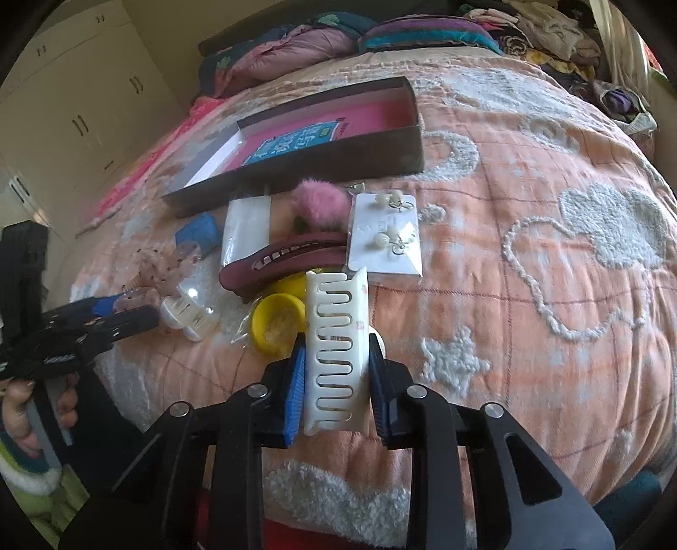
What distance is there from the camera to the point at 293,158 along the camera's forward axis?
7.69 inches

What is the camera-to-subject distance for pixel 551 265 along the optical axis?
115 mm

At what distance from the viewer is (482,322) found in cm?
11.4

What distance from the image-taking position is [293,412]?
75 millimetres

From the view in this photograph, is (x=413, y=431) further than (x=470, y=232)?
No

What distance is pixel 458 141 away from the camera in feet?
0.654

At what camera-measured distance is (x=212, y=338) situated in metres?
0.165

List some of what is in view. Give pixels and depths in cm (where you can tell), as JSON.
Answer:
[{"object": "maroon clip", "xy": [288, 258], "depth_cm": 15.4}, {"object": "open pink-lined box", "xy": [408, 100]}, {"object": "earring card", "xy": [387, 233], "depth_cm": 14.6}]

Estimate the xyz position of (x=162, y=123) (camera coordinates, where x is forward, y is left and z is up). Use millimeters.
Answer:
(1915, 1834, 1618)

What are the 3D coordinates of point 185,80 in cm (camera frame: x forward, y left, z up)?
(176.2, 157.7, 205.6)

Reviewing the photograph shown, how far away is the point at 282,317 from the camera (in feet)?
0.498

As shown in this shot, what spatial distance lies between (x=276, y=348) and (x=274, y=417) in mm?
75

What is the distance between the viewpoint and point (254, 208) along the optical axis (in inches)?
8.20

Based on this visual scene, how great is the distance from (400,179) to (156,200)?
43.0cm

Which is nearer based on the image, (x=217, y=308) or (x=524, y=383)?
(x=524, y=383)

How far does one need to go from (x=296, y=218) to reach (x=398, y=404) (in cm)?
14.3

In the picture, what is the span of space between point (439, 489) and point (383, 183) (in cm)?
19.4

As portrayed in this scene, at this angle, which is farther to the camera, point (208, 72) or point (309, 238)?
point (208, 72)
